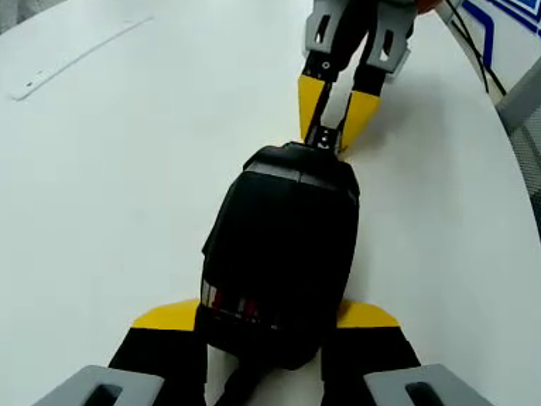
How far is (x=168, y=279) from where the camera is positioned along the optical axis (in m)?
0.158

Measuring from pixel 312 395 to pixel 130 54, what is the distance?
42.2cm

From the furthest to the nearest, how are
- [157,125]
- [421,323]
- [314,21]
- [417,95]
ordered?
[417,95], [157,125], [314,21], [421,323]

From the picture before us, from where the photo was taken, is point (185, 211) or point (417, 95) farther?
point (417, 95)

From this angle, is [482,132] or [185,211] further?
[482,132]

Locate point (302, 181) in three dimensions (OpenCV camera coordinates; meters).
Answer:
(0.010, -0.007, 0.093)

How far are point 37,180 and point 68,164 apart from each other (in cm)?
3.3

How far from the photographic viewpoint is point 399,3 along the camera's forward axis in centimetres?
17.6

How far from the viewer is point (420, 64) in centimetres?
35.5

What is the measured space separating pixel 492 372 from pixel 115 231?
0.816 feet

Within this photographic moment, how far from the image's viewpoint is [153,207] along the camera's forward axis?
0.617 feet

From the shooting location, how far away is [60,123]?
0.798 feet

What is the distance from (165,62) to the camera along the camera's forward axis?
32.0cm

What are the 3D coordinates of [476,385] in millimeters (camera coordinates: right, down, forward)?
(113, 108, 115)

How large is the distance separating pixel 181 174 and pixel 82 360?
14.2 centimetres

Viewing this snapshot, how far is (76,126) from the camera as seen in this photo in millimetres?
240

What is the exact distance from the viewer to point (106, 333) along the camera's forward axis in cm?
13.4

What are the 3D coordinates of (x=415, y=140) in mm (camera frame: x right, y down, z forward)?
(131, -53, 242)

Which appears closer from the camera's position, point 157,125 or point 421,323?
point 421,323

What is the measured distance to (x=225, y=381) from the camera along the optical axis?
125mm

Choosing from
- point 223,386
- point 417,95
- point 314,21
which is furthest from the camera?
point 417,95

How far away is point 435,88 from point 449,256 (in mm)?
241

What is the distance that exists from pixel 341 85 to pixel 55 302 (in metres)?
0.318
